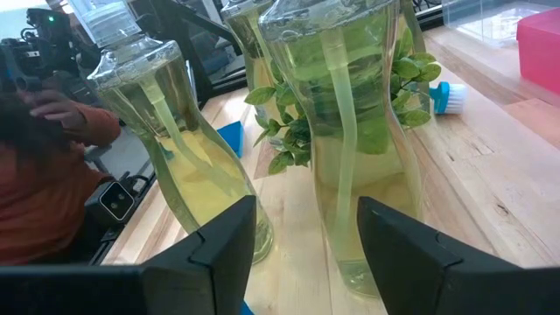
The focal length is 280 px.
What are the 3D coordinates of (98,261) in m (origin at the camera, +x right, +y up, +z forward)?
(-0.206, -0.117, 0.320)

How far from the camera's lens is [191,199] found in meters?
0.206

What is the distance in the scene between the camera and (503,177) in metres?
0.243

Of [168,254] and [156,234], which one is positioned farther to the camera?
[156,234]

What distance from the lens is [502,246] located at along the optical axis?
0.660 ft

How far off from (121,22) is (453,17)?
0.571 metres

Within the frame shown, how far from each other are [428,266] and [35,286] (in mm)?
71

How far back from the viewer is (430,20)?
0.557 meters

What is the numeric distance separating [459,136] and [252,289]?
0.841 feet

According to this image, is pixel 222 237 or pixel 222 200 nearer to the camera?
pixel 222 237

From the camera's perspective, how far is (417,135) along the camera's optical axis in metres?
0.320

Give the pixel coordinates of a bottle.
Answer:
[354,131]

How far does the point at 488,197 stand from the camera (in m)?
0.233

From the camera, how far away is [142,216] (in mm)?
366

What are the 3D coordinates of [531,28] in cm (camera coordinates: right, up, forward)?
(28.1, 14.5, 31.7)

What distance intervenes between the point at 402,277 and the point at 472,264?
0.021 metres

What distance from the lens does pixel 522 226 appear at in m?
0.208

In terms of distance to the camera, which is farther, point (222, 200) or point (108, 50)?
point (222, 200)
